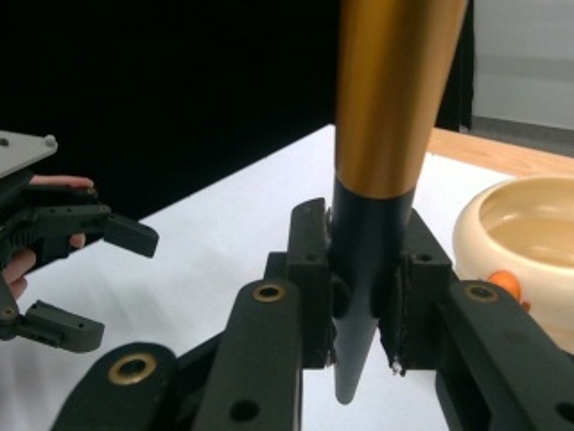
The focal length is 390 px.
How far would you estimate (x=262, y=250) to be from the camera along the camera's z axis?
0.393 m

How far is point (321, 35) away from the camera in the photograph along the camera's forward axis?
46.77 inches

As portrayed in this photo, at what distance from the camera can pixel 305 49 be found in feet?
3.823

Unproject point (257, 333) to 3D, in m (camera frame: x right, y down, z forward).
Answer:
(-0.004, 0.018, 0.061)

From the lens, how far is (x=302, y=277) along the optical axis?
3.09 inches

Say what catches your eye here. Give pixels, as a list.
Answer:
- pestle (393, 108)

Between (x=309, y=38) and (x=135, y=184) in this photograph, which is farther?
(x=309, y=38)

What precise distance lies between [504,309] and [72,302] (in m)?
0.417

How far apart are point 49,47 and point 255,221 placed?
632mm

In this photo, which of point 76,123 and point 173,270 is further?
point 76,123

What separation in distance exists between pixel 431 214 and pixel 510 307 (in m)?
0.325

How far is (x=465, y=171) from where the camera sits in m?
0.417

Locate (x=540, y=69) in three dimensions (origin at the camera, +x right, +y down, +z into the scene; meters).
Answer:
(0.997, -0.575, 1.453)

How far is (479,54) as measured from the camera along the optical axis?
1.624 m

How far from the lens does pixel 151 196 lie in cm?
101.0

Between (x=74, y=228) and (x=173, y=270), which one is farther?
(x=173, y=270)

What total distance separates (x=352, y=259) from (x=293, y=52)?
1.169m

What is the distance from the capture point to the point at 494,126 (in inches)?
67.58
